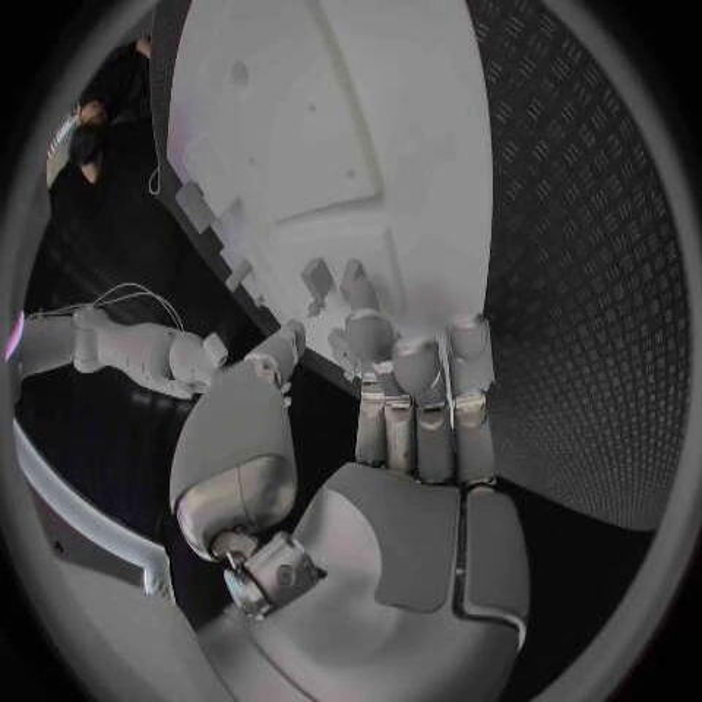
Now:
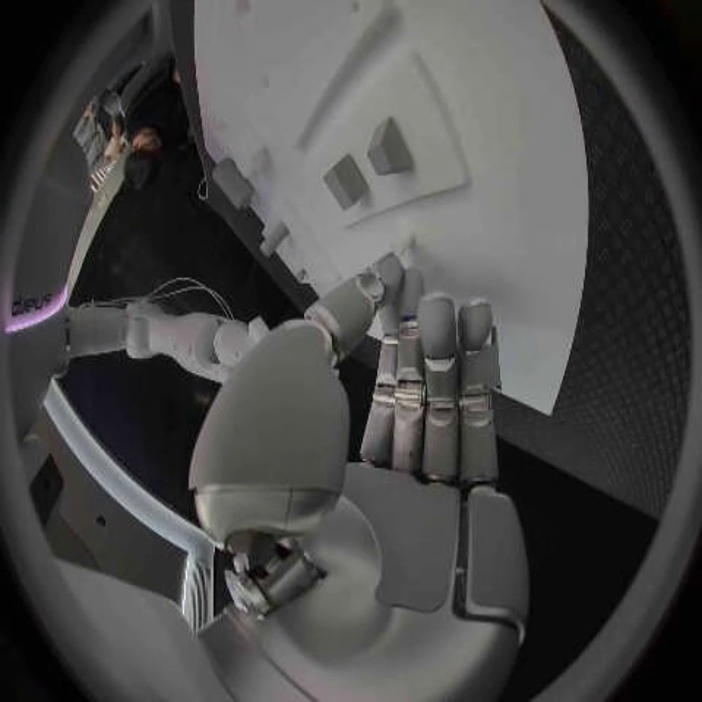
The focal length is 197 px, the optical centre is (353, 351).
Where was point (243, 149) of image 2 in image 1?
[218, 198]
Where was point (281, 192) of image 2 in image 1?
[249, 236]
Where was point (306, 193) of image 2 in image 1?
[276, 250]
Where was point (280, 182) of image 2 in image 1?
[249, 228]
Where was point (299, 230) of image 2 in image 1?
[264, 272]
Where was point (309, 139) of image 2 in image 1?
[286, 217]
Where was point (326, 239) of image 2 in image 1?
[290, 286]
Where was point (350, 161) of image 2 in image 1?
[323, 260]
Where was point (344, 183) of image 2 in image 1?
[318, 281]
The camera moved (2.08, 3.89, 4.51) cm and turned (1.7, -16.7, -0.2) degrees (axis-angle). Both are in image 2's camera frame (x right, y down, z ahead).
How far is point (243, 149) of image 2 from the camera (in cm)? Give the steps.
Same point in image 1: (218, 198)
Lens distortion: too large to triangulate
Depth ≈ 13.2 cm
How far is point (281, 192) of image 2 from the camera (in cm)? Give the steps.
Same point in image 1: (249, 236)
Lens distortion: too large to triangulate
Depth ≈ 18.5 cm
